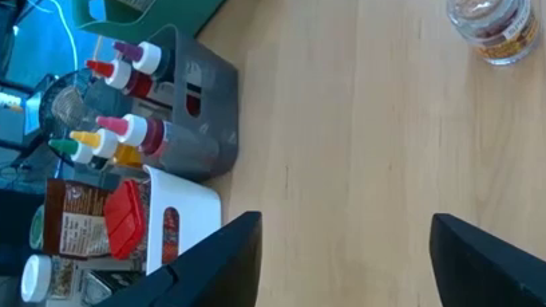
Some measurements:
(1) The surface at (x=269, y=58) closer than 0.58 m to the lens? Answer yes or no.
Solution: yes
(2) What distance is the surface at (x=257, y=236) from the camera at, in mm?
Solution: 96 mm
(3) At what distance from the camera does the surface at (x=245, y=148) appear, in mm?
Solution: 431 mm
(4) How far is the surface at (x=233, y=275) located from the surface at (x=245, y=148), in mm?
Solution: 354 mm
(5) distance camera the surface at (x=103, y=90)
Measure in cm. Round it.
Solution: 52 cm
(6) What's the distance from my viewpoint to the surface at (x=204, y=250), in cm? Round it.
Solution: 8 cm
